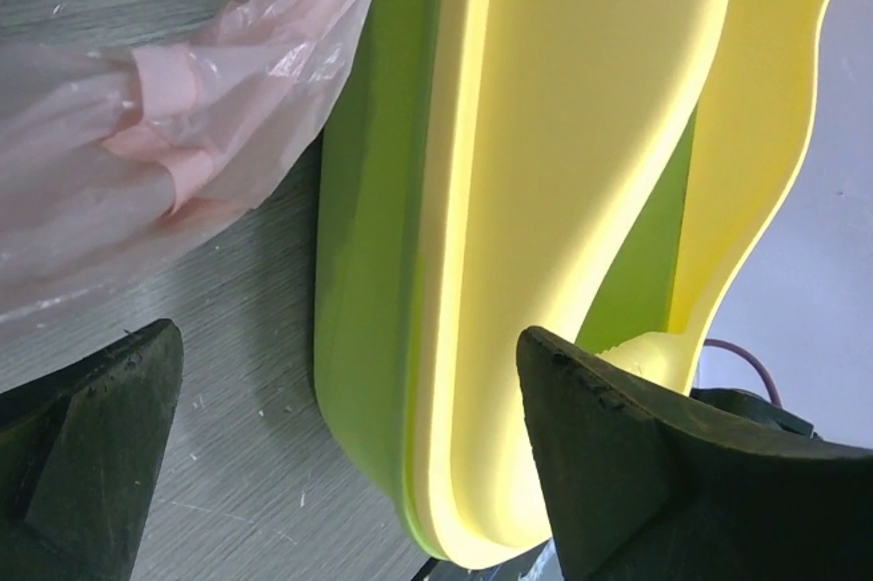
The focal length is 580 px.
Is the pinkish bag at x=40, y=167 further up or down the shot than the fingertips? In the shot, the pinkish bag at x=40, y=167 appears further up.
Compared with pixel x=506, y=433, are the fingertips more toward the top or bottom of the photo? The fingertips are closer to the top edge than pixel x=506, y=433.
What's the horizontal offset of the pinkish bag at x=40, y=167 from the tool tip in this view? Probably 2.6 centimeters to the left.
